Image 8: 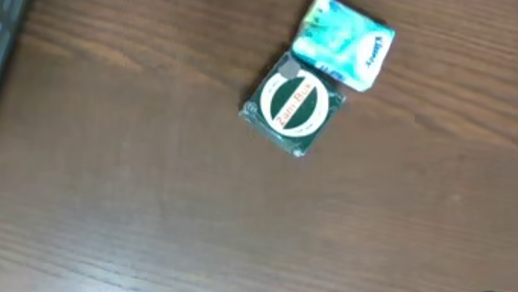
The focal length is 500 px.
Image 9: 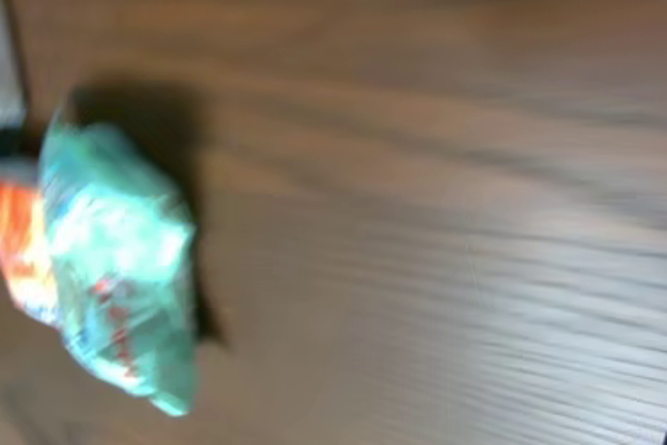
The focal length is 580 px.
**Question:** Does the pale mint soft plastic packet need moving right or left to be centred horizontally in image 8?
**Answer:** Left.

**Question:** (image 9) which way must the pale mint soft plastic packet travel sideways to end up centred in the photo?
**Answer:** Right.

